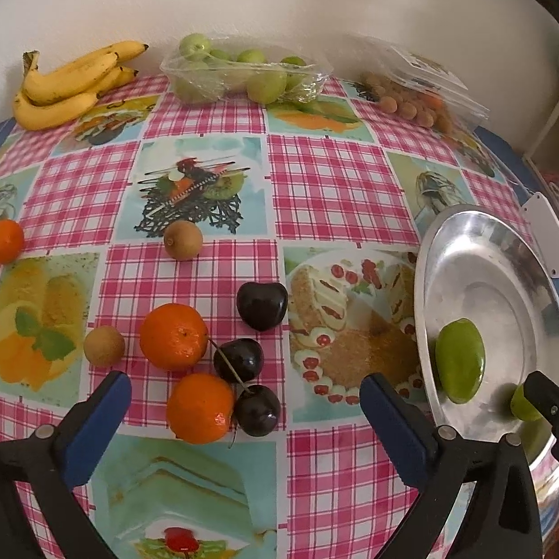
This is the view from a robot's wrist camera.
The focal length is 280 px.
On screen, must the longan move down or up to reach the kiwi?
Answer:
Up
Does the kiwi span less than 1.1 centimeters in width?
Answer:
No
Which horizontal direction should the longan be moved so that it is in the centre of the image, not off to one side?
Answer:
Right
